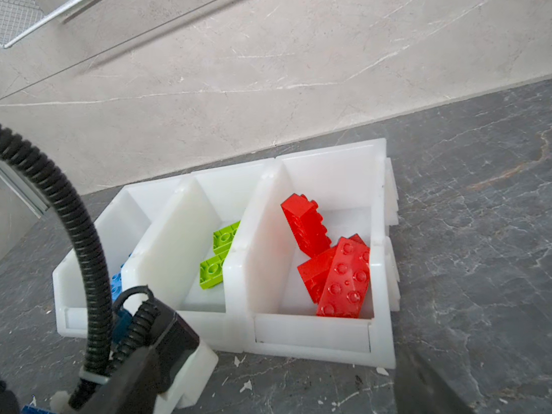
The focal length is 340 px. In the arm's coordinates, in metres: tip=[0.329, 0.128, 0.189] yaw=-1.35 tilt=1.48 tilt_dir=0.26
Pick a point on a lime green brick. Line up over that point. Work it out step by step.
Lime green brick: at (212, 266)
Spot straight below the gripper: below the image
Gap right in the image ~ -0.136 m
Gap up in the image ~ 0.217 m
Image right, in the arm's axes = (cos(yaw), sin(yaw)) = (cos(-1.35), sin(-1.35)) = (0.219, -0.976)
Image up, in the arm's axes = (-sin(yaw), cos(yaw)) = (0.976, 0.219)
Move = gap right * image right + gap up * image up = -0.136 * (0.219, -0.976) + 0.217 * (0.976, 0.219) = (0.182, 0.180) m
New position = tip + move = (0.329, 0.128) + (0.182, 0.180) = (0.511, 0.308) m
Distance to move = sqrt(0.182**2 + 0.180**2) = 0.256 m
Lined up already (within 0.02 m)? 0.256 >= 0.02, so no
